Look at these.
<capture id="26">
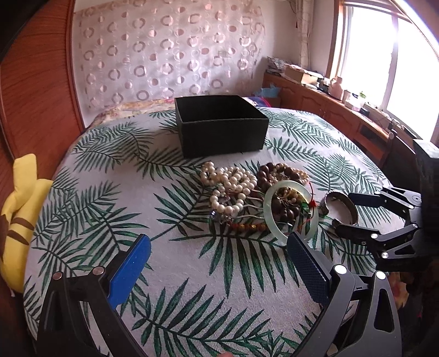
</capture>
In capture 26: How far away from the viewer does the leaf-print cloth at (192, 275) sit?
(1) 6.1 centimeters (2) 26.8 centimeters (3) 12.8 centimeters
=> 3
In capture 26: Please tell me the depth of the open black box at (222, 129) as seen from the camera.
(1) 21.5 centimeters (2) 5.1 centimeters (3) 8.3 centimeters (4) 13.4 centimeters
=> 1
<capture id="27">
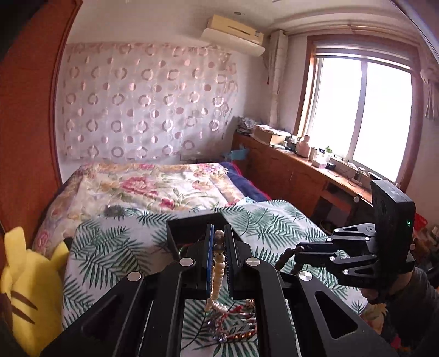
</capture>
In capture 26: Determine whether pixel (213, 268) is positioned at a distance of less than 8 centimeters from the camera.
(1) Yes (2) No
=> 2
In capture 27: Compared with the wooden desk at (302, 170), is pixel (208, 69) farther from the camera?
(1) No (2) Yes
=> 2
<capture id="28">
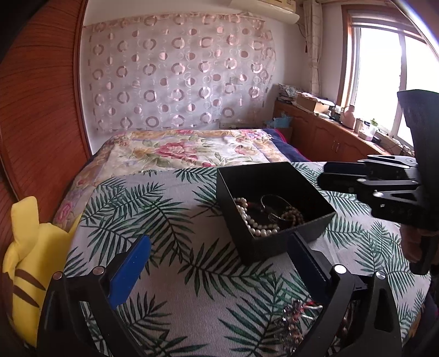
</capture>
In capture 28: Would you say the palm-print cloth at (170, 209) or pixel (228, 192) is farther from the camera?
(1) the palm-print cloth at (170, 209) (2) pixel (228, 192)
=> 1
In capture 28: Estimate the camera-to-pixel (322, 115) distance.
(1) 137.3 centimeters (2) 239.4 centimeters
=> 1
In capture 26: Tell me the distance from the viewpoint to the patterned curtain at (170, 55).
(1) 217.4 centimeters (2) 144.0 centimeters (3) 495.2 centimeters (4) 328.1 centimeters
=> 2
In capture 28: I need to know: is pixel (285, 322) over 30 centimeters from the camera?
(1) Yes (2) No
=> 2
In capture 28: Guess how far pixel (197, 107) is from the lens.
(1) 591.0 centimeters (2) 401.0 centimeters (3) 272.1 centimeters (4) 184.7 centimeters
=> 4
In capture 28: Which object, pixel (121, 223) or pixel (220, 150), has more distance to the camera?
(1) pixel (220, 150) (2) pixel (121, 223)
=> 1
